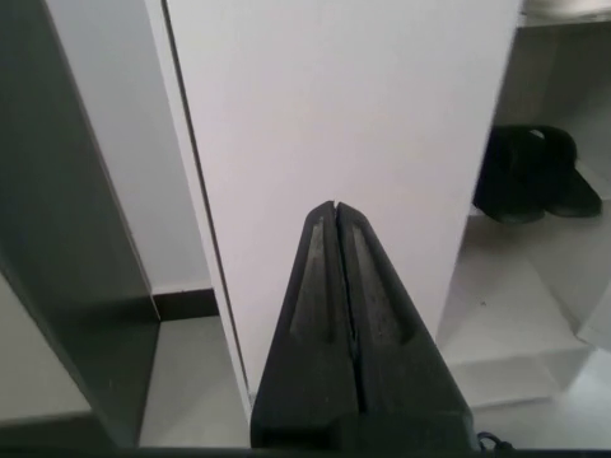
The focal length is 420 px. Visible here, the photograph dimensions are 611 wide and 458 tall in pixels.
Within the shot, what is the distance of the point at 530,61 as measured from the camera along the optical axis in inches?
25.46

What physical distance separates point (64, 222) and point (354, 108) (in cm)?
40.0

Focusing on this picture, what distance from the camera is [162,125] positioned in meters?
0.64

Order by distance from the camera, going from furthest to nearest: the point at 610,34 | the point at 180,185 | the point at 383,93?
the point at 180,185, the point at 610,34, the point at 383,93

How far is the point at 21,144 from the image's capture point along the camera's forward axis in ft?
1.46

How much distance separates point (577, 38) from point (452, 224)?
38.7 centimetres

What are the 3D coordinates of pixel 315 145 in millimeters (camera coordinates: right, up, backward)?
(9, 73, -367)

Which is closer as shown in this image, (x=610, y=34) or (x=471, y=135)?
(x=471, y=135)

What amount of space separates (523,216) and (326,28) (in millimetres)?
330

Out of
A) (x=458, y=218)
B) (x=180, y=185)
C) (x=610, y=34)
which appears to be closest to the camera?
(x=458, y=218)

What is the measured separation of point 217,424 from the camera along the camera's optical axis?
2.265 ft

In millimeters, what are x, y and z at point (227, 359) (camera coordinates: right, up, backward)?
(-149, -250, -791)

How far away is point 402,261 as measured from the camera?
1.517 feet

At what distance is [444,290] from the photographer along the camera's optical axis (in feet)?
1.64

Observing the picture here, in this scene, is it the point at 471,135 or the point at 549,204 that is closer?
the point at 471,135

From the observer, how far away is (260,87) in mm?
330

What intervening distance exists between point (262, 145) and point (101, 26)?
359 mm

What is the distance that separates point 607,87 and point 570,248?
0.768 ft

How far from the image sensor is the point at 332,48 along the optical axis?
1.049 feet

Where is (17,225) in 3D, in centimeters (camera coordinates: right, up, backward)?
(-30.0, 0.3, -42.7)

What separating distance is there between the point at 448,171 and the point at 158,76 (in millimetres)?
431

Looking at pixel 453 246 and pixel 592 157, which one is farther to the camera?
pixel 592 157

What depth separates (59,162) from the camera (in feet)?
1.72
